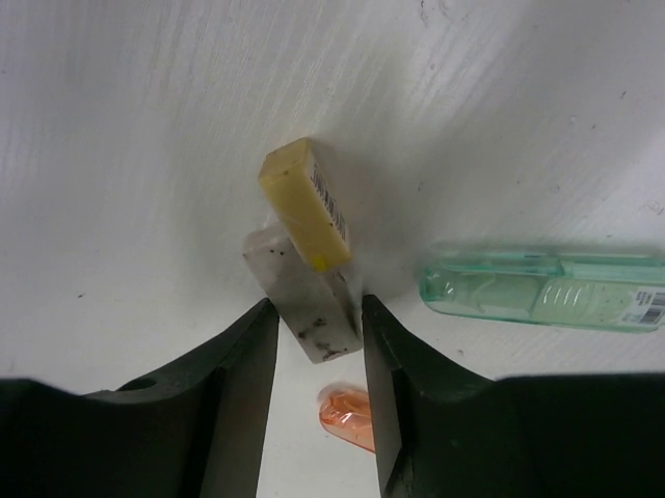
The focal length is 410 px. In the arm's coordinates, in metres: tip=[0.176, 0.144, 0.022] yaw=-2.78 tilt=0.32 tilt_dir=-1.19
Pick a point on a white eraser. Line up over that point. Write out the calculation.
White eraser: at (300, 301)
Where the gripper would land: (320, 304)
Error right in the image ≈ -0.005 m
Error up in the image ≈ 0.012 m
Image right, in the arm's axes = (cos(yaw), sin(yaw)) = (cos(-2.78), sin(-2.78)) = (-0.935, -0.354)
Image up, in the arm's axes = (-sin(yaw), cos(yaw)) = (0.354, -0.935)
Move = error right × image right + error up × image up = -0.005 × (-0.935, -0.354) + 0.012 × (0.354, -0.935) = (0.009, -0.009) m
Goal = tip + move = (0.176, 0.144) + (0.009, -0.009) = (0.185, 0.135) m
Distance to move = √(0.009² + (-0.009)²) = 0.013 m
Already lined up (within 0.02 m)? 0.013 < 0.02, so yes
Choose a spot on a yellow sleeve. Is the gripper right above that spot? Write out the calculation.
Yellow sleeve: at (307, 202)
Where the gripper would land: (320, 304)
Error right in the image ≈ -0.001 m
Error up in the image ≈ 0.051 m
Image right, in the arm's axes = (cos(yaw), sin(yaw)) = (cos(-2.78), sin(-2.78)) = (-0.935, -0.354)
Image up, in the arm's axes = (-sin(yaw), cos(yaw)) = (0.354, -0.935)
Move = error right × image right + error up × image up = -0.001 × (-0.935, -0.354) + 0.051 × (0.354, -0.935) = (0.019, -0.047) m
Goal = tip + move = (0.176, 0.144) + (0.019, -0.047) = (0.195, 0.097) m
Distance to move = √(0.019² + (-0.047)²) = 0.051 m
Lined up (within 0.02 m)? 0.051 ≥ 0.02, so no
